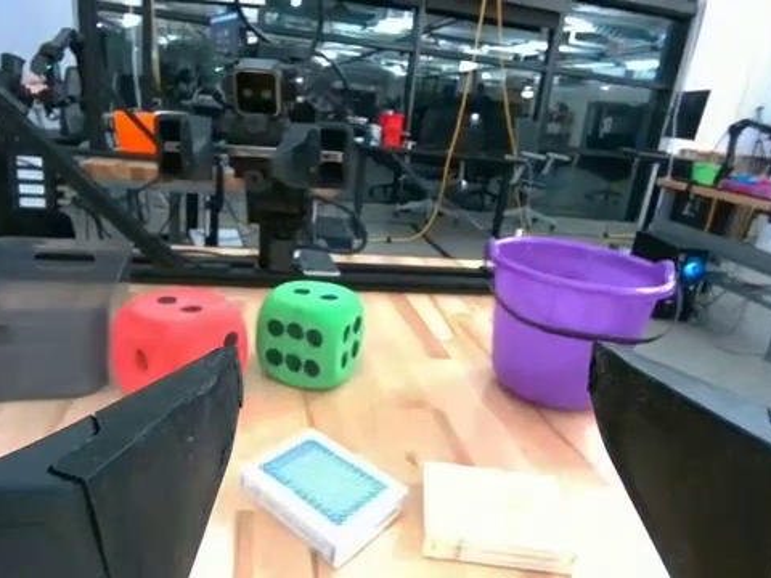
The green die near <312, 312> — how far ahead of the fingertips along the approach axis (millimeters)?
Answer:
approx. 315 mm
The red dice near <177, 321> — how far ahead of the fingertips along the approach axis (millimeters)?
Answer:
approx. 262 mm
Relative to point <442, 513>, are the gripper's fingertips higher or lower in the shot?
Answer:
higher
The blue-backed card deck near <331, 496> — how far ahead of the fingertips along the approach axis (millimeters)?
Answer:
approx. 161 mm
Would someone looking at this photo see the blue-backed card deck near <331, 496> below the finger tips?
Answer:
yes
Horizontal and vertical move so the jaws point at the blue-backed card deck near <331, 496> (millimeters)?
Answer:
left: 37 mm, down: 182 mm
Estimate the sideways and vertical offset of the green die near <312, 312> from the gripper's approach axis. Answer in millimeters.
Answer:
left: 64 mm, down: 124 mm
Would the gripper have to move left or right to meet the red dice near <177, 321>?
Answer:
left
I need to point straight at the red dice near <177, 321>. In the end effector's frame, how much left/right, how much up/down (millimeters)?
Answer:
left: 159 mm, down: 109 mm
